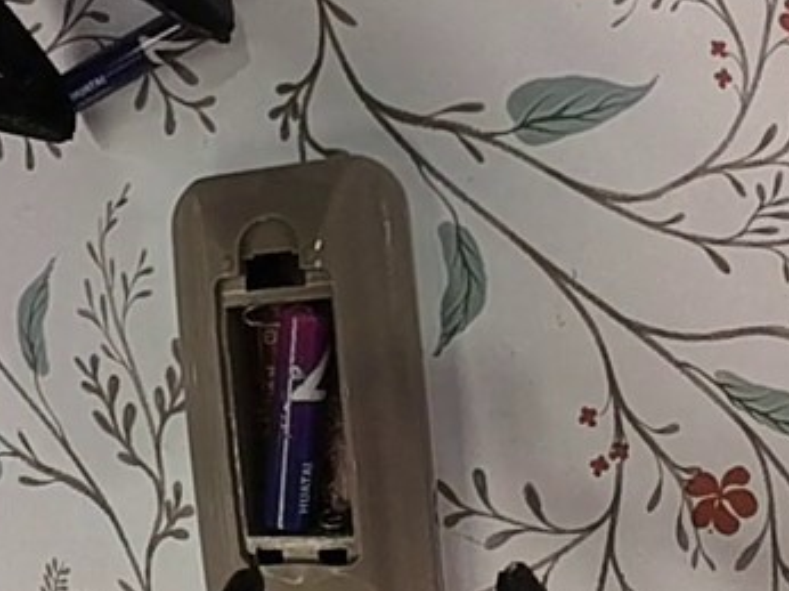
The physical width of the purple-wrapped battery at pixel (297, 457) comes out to 0.010 m.
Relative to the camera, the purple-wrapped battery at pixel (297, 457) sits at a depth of 0.142 m.
